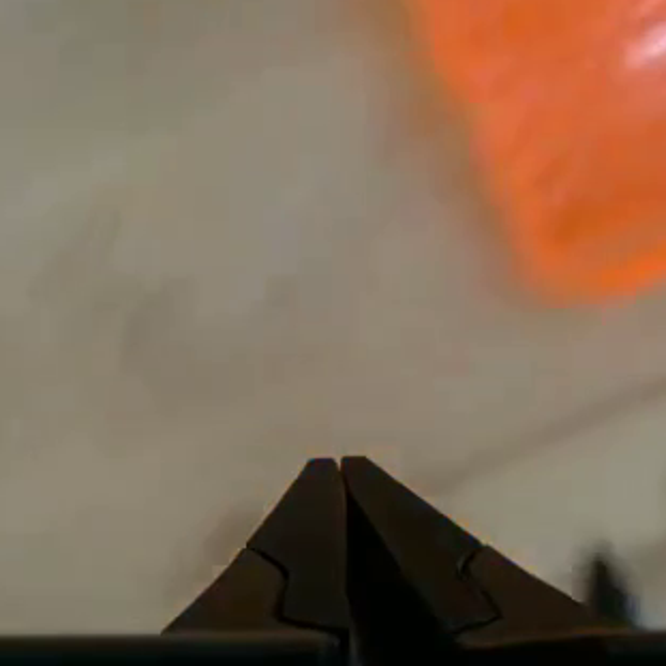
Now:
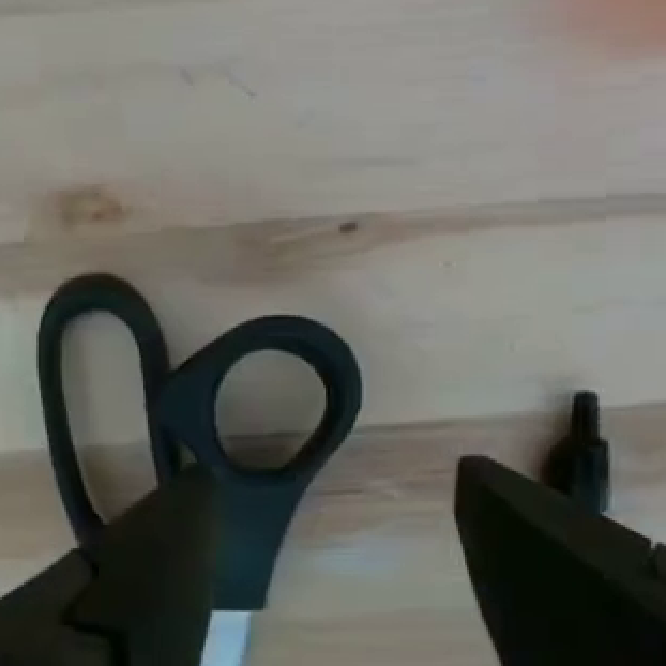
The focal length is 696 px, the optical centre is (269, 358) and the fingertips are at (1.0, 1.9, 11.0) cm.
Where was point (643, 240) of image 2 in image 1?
[604, 435]
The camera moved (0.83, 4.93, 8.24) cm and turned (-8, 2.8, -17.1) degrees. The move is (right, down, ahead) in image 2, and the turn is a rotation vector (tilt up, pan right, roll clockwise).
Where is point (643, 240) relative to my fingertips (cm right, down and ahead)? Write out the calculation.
Match in image 1: (604, 435)
Lens distortion: small
Without the rotation = (604, 435) rotated by (8, -2.8, 17.1) degrees = (537, 425)
Shift in y = 425 - 240 = 185 px
Pixels from centre = 425 - 358 = 67 px
Depth = (focal length * move down - pixels from centre * move ahead) / shift = (696 * 4.93 - 67 * 8.24) / 185 = (3431.28 - 552.08) / 185 = 2879.2 / 185 = 15.6 cm
Right of the camera = (x - centre x) * depth / focal length = (643 - 269) * 15.6 / 696 = 8.4 cm
Down from the camera = (y - centre y) * depth / focal length = (240 - 358) * 15.6 / 696 = -2.6 cm
Offset = (right, down, depth) - fingertips = (8.4, -2.6, 15.6) - (1.0, 1.9, 11.0) = (7.4, -4.5, 4.6) cm
Is that point where the fingertips would close? no
